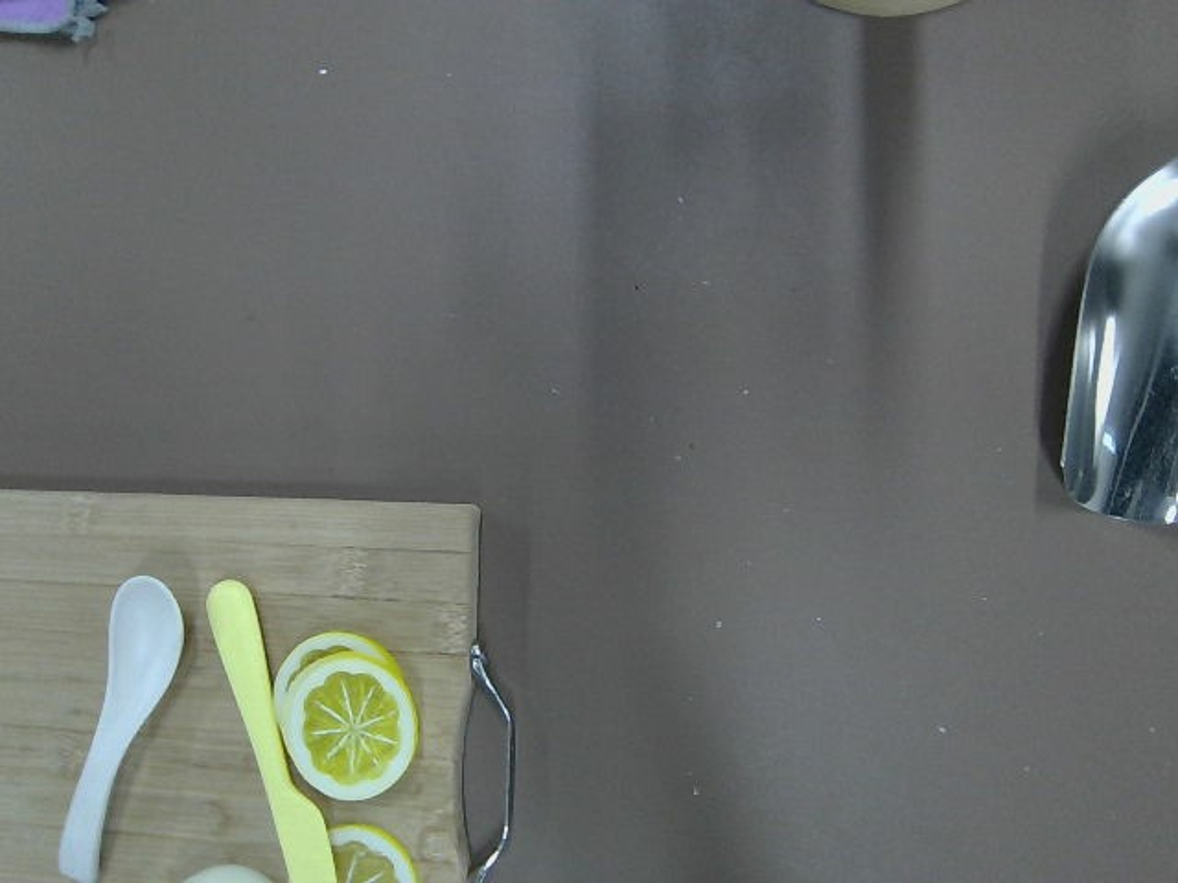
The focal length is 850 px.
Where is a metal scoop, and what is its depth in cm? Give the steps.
Position in the image: (1118, 458)
Edges: (1119, 205), (1119, 517)
Apparent size = 517 - 205 = 312 px
Actual size ~ 12.5 cm
Depth = focal length * actual size / apparent size = 850 * 12.5 / 312 = 34.1 cm
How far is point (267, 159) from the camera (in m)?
0.409
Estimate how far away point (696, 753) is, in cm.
37.5
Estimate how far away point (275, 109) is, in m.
0.410
